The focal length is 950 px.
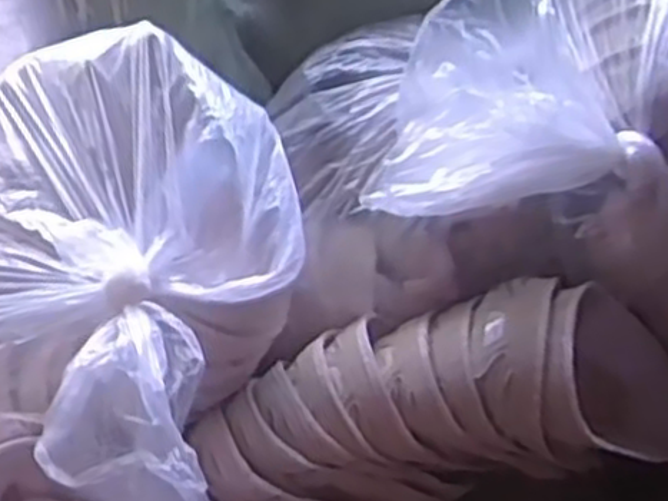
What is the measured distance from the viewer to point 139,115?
862 mm

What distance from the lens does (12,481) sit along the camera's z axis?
0.835 metres

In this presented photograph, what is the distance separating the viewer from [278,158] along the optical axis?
34.09 inches

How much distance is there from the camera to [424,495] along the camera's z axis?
2.922 feet

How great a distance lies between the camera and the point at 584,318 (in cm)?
86.3

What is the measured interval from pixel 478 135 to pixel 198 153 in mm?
237

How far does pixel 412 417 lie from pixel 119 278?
0.282 metres

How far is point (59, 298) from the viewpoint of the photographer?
81.9 cm

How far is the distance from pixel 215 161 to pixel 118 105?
0.388ft

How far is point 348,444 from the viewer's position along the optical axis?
839mm

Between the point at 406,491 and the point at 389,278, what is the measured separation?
20.2 cm

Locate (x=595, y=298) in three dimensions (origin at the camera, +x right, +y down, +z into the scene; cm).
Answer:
(22.6, 4.6, 86.8)

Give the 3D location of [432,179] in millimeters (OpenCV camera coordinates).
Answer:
(77, -55, 799)

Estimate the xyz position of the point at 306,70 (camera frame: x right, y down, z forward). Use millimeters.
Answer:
(-31, -171, 948)

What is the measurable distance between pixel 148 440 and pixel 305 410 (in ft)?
0.591

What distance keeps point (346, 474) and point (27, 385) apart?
311 mm

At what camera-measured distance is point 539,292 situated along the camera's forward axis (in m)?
0.845

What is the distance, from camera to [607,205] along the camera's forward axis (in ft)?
2.816
